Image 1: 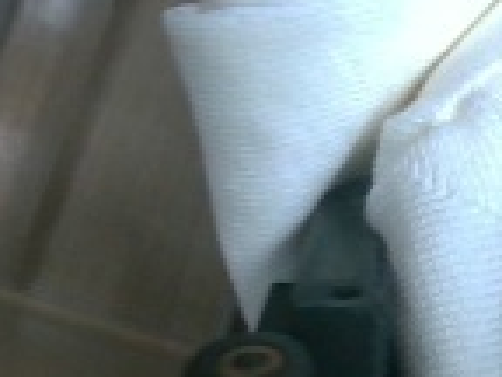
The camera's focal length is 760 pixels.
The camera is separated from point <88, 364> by fourteen centimetres.
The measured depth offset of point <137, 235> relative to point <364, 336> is seven centimetres.
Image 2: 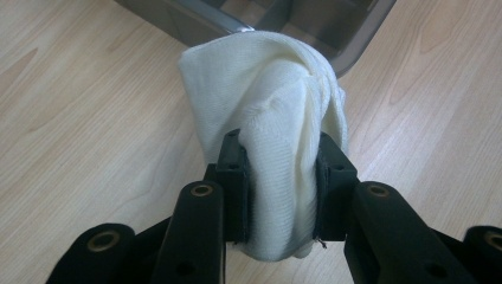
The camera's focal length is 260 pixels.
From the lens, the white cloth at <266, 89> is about nine centimetres away.
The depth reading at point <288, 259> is eighteen centimetres.
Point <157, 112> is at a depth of twenty-one centimetres.
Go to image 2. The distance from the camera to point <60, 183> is twenty centimetres.
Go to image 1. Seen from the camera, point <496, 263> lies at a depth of eight centimetres.
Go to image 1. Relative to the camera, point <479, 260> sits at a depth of eight centimetres.
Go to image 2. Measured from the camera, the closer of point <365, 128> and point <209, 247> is point <209, 247>.
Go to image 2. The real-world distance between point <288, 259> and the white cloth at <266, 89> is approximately fourteen centimetres.
